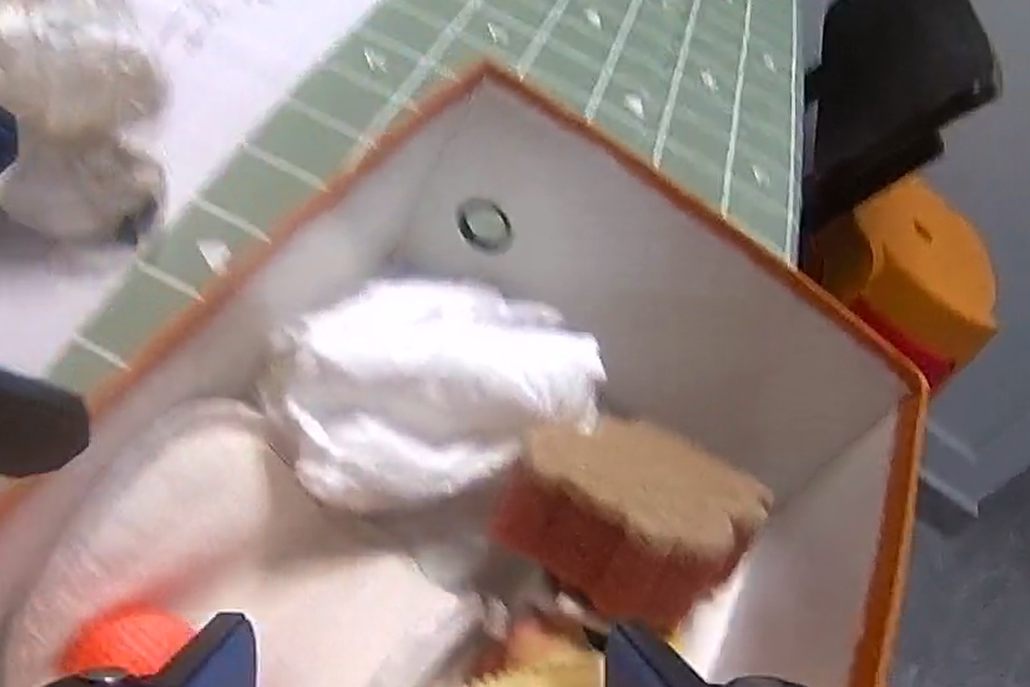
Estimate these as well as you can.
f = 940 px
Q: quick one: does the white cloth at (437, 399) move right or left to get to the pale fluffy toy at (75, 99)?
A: left
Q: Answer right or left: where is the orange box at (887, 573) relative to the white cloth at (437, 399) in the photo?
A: right
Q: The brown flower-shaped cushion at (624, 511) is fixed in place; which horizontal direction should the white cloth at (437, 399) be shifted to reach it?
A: right
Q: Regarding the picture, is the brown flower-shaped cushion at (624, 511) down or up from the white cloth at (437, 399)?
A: down
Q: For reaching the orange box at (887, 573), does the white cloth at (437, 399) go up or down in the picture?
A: down
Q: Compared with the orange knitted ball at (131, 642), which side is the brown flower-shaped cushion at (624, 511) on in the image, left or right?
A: right
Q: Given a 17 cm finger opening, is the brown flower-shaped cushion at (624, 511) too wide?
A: no
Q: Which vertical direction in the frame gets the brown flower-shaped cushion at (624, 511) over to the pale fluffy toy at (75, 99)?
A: up
